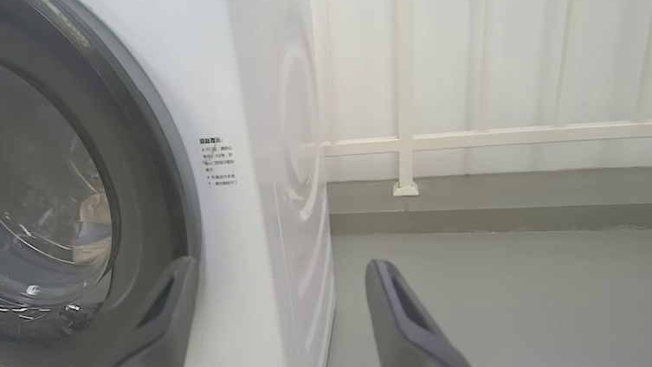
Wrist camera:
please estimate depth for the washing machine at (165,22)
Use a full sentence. The distance from the camera to the washing machine at (165,22) comes out to 31.9 centimetres.
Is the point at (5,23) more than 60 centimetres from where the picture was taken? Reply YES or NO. NO
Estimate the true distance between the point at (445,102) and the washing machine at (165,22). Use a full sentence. The distance of the point at (445,102) from the washing machine at (165,22) is about 96.0 centimetres.
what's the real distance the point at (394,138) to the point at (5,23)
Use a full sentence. The straight-line distance between the point at (394,138) and the point at (5,23) is 92.2 centimetres.
